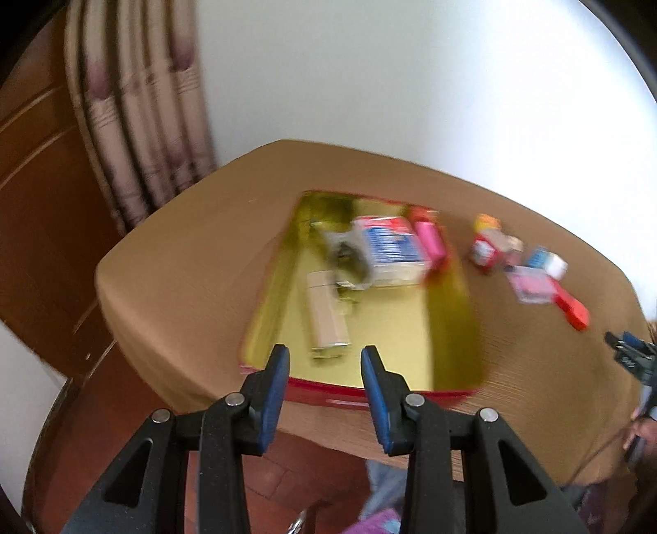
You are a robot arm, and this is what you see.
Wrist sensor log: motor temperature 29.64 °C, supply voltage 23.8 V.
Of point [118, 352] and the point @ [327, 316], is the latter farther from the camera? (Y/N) N
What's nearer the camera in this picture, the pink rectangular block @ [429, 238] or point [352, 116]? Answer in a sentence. That's the pink rectangular block @ [429, 238].
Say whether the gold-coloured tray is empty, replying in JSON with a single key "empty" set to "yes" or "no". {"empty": "no"}
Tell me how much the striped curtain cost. I can't tell the curtain's price from a photo.
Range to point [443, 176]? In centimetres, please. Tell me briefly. Somewhere near 49.6 centimetres.
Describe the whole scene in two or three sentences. A table with a brown covering stands against a pale wall, with a shiny gold-coloured tray on it holding a few small packaged items. More small colourful items lie on the table to the right of the tray. Two dark gripper jaws with blue inner tips reach in from the bottom, and a striped curtain hangs at the upper left.
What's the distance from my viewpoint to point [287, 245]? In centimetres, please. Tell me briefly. Maybe 26.7 centimetres.
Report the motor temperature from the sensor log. 29.64 °C
